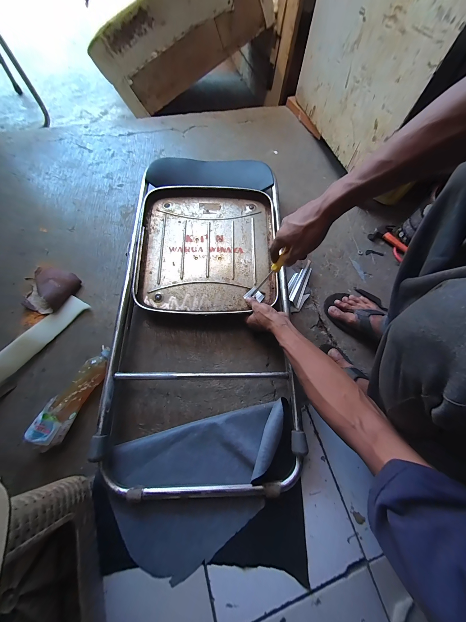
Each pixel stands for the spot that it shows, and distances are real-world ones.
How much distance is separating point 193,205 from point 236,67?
4.405 ft

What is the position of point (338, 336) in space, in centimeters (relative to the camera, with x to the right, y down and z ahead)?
(29.0, 7.1, 59.7)

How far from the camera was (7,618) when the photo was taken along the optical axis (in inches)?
13.52

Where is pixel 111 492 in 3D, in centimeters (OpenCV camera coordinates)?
(-23.5, 35.0, 41.7)

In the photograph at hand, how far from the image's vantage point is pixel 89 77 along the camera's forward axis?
1.195m

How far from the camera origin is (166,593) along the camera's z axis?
1.252 feet

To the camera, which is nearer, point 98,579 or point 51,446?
point 98,579

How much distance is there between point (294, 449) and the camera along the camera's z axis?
432 mm

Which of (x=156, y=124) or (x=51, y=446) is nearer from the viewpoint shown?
(x=51, y=446)

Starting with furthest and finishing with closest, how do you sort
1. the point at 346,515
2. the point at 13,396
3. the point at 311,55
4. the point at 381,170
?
1. the point at 311,55
2. the point at 13,396
3. the point at 346,515
4. the point at 381,170

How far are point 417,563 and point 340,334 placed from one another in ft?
1.537

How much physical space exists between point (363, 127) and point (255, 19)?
27.31 inches

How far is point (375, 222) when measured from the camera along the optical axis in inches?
29.38

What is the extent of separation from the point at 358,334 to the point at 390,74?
66.3 cm

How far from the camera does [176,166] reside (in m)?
0.719

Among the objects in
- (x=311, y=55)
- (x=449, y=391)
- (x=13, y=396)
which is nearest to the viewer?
(x=449, y=391)

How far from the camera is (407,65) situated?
0.512m

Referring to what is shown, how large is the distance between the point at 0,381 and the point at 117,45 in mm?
1237

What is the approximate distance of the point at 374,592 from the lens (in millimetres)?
397

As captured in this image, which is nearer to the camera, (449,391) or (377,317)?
(449,391)

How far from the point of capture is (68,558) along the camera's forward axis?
0.430 metres

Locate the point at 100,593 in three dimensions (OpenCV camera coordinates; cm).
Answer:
(-22.2, 47.3, 36.2)

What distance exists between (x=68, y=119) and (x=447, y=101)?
151.9 centimetres
